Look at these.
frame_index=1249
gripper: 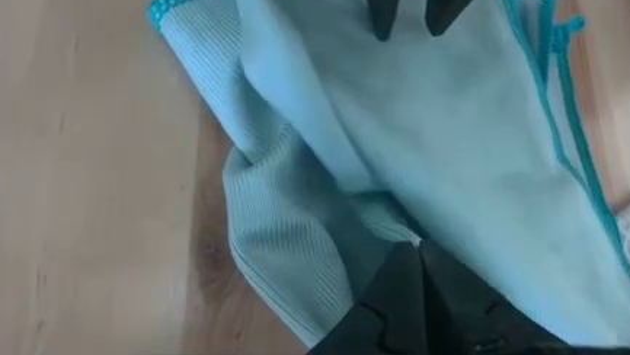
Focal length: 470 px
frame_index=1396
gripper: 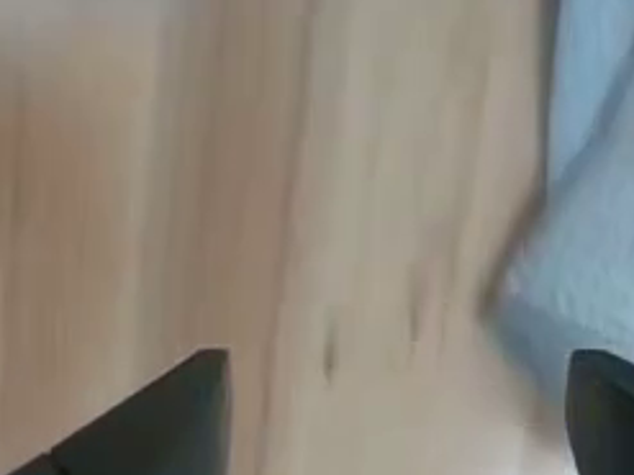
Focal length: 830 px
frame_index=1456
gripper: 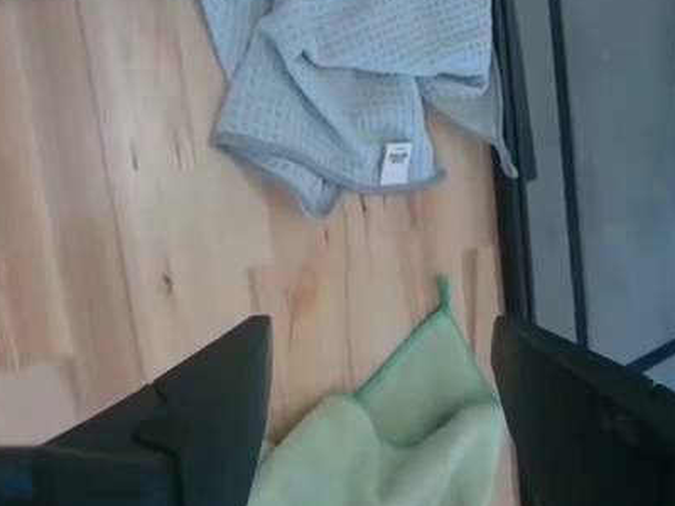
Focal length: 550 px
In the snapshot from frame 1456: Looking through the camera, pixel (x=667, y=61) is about two hundred twenty-seven centimetres away.
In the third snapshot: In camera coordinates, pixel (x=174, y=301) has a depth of thirty-three centimetres.
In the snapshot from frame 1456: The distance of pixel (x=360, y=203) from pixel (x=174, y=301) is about fifteen centimetres.
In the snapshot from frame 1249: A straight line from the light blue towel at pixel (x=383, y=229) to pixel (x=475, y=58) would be nine centimetres long.
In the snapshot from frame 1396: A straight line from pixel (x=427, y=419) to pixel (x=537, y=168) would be seven centimetres long.
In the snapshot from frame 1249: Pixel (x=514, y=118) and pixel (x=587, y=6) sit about fourteen centimetres from each other.
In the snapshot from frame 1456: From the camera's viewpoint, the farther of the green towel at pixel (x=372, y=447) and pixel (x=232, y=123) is the green towel at pixel (x=372, y=447).
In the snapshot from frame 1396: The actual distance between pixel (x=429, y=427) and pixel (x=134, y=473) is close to sixteen centimetres.
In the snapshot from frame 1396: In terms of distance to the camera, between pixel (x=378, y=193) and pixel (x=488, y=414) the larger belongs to pixel (x=488, y=414).
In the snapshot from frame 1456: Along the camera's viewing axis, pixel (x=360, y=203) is forty-one centimetres out.
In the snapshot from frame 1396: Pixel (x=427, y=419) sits twenty-two centimetres from the camera.
